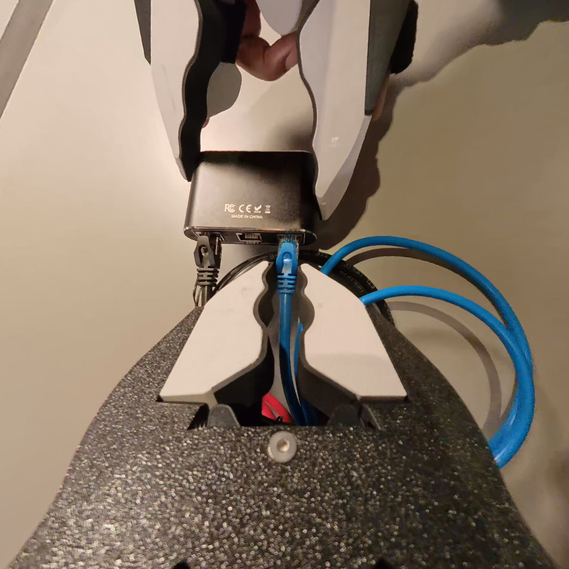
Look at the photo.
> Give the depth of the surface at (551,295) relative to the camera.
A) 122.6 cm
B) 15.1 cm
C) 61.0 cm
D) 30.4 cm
B) 15.1 cm
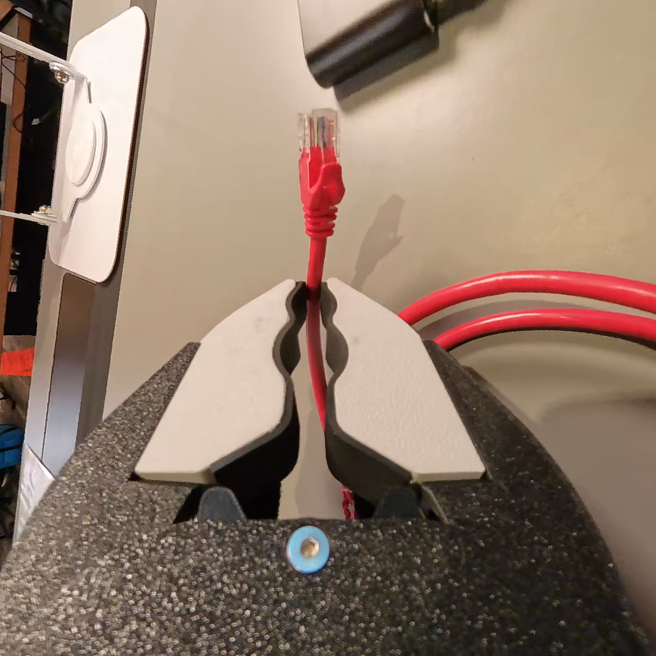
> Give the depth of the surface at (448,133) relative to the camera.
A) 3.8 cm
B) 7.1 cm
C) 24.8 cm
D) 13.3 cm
D) 13.3 cm
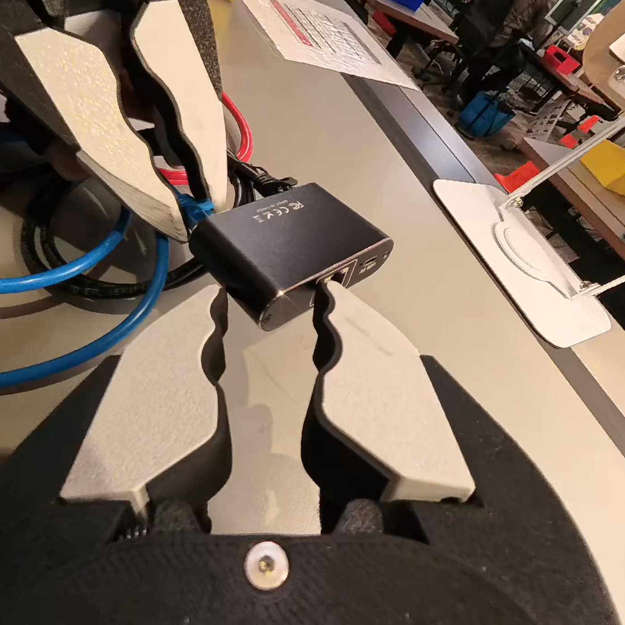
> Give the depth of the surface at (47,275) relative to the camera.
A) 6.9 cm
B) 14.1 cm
B) 14.1 cm
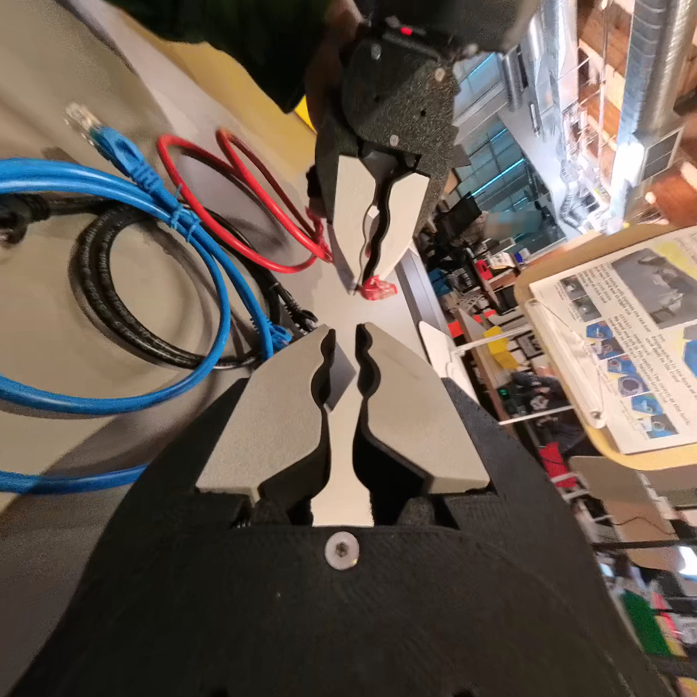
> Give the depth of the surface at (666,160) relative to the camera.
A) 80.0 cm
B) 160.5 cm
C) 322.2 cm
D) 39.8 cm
C) 322.2 cm
